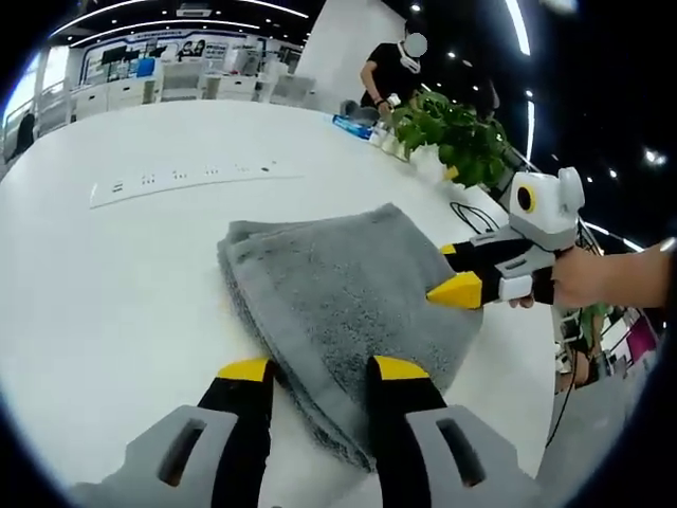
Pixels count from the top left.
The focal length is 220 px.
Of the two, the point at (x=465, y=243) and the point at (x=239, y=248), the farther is the point at (x=465, y=243).
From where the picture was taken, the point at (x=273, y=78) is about 72.4 inches away.
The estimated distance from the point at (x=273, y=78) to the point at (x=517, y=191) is 105.8 inches.
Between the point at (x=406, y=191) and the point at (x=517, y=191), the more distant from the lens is the point at (x=406, y=191).
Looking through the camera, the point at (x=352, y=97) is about 82.2 inches away.
